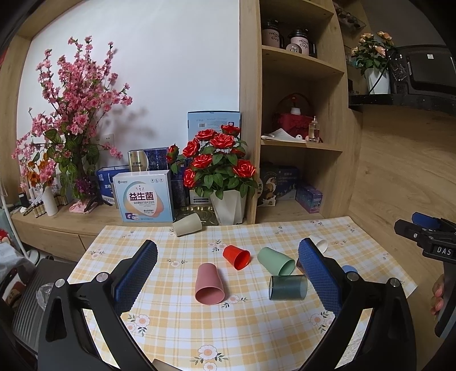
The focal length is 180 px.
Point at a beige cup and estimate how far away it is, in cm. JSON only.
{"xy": [187, 224], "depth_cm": 65.2}
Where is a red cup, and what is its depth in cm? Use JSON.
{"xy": [237, 256], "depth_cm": 52.4}
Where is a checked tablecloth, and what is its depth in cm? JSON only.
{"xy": [177, 320], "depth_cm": 32.2}
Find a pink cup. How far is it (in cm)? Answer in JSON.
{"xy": [209, 284], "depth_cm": 36.4}
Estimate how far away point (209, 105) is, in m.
0.891
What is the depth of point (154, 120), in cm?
89.2
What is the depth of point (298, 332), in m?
0.281
